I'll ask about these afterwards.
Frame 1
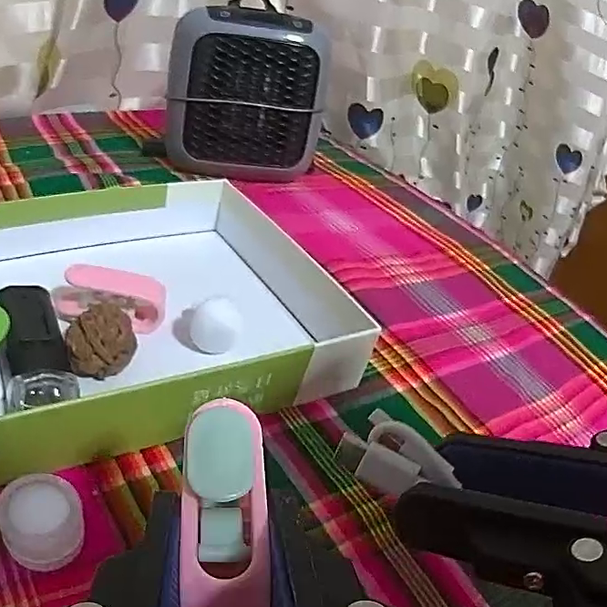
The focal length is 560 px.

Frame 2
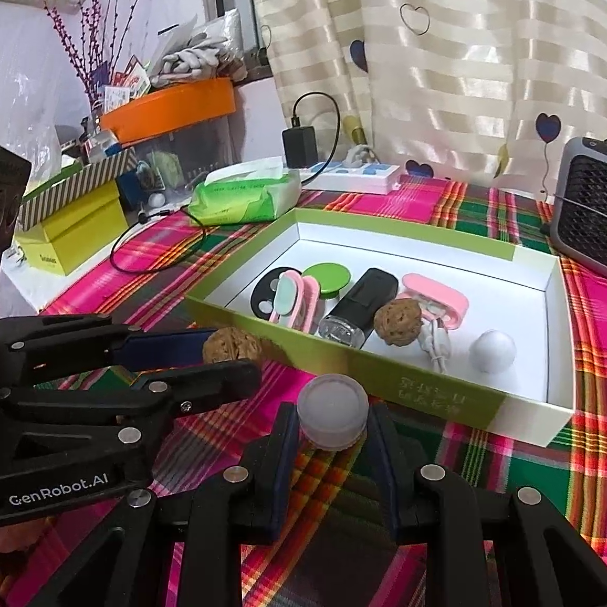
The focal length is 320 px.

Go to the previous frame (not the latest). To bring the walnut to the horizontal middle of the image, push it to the right.
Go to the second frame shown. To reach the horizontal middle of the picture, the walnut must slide left.
